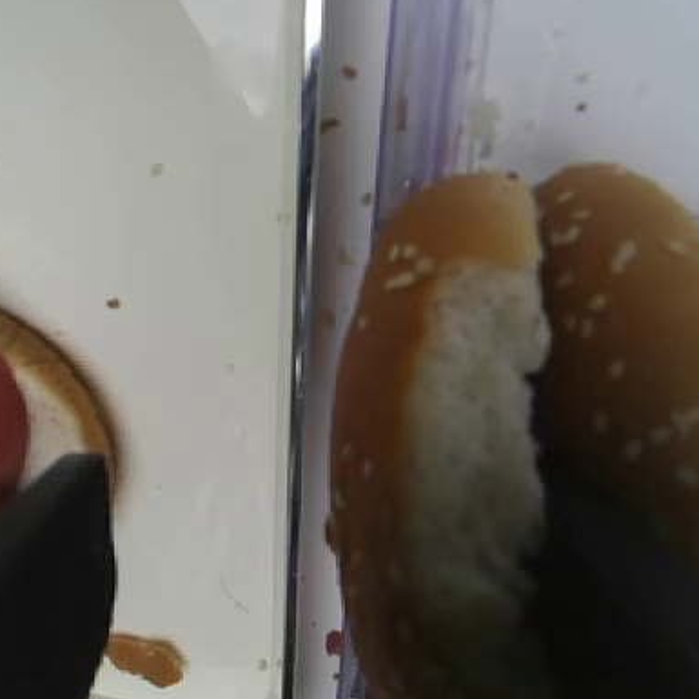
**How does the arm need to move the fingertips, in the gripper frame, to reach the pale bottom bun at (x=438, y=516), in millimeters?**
right 14, then up 16, then back 20

